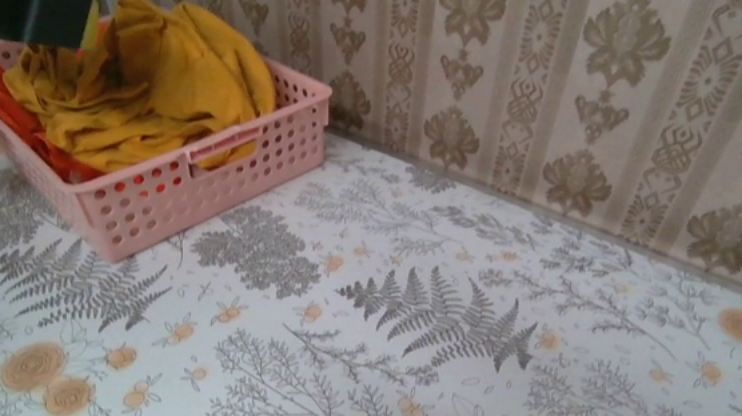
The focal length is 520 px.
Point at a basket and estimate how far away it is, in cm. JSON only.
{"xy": [139, 204], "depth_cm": 40.5}
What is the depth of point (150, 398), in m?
0.338
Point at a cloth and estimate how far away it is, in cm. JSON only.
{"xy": [171, 78], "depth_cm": 47.0}
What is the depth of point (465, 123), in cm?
54.7
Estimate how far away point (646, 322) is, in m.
0.410
